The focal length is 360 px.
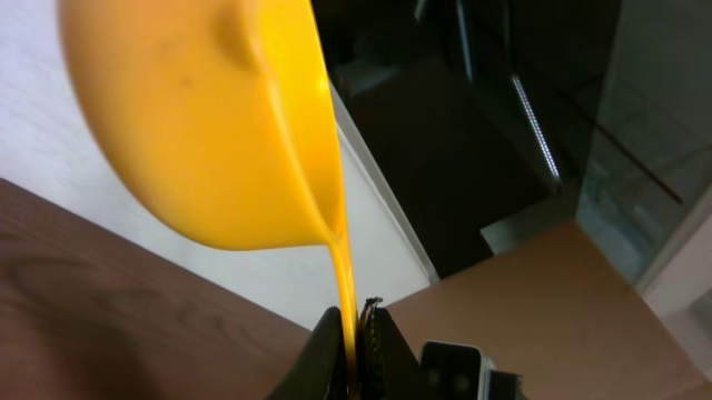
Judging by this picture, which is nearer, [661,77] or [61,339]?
[61,339]

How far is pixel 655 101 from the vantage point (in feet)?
6.64

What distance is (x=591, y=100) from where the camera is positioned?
8.011 feet

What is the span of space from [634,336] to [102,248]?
96.0cm

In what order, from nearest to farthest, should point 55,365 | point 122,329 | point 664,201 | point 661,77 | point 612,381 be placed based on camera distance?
point 55,365, point 122,329, point 612,381, point 661,77, point 664,201

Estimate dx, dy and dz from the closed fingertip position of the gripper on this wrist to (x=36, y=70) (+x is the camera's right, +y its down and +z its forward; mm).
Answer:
(-304, -156, 242)

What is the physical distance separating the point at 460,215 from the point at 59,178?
2.898 feet

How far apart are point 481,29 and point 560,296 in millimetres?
1767

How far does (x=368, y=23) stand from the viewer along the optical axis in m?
1.85

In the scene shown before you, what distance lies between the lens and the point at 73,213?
1.549ft

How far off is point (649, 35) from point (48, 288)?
258.1cm

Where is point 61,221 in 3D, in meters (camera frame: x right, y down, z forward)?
(-0.375, 0.027, 0.450)

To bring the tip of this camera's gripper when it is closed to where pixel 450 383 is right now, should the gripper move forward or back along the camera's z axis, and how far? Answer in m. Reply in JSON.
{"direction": "forward", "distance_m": 0.124}

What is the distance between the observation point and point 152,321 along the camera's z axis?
0.52 metres

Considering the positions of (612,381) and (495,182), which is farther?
(495,182)

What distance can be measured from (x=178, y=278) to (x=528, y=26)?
2281mm

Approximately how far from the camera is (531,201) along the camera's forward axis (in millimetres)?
972

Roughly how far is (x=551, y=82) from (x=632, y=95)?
470 mm

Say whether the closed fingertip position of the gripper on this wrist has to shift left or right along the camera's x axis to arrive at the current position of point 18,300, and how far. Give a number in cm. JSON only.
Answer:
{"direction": "left", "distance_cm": 34.9}

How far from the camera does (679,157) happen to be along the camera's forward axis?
2.06 metres

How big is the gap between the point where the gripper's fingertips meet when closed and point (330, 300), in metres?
0.84

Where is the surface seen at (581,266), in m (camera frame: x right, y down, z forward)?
(0.511, 0.151, 0.825)

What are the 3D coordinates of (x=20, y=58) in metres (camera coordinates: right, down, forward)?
(-0.309, -0.130, 0.327)

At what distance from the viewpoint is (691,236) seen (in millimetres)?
1373

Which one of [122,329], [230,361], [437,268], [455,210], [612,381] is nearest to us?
[122,329]

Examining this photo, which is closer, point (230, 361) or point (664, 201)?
point (230, 361)

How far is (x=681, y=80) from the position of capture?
6.093 feet
